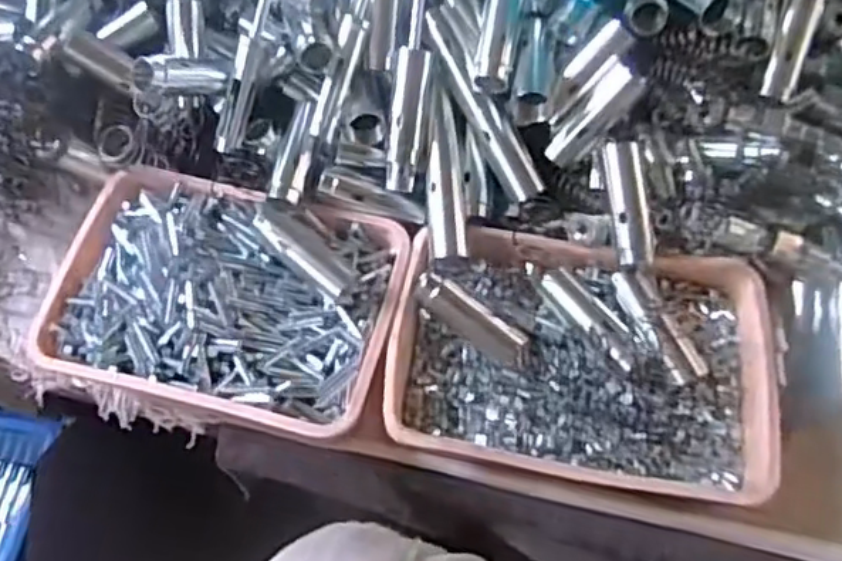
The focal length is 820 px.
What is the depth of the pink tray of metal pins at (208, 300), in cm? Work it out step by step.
Edge pixels: (53, 278), (384, 348)
True size: about 20.3 cm
Size in the image = sqrt((384 - 53)^2 + (348 - 278)^2) = 338 px
Distance from the camera = focal length * true size / size in the image = 820 * 20.3 / 338 = 49.2 cm
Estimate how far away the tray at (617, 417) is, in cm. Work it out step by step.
Edge pixels: (387, 342), (781, 393)
True size: about 22.5 cm
Size in the image = sqrt((781 - 387)^2 + (393 - 342)^2) = 397 px
Distance from the camera = focal length * true size / size in the image = 820 * 22.5 / 397 = 46.5 cm
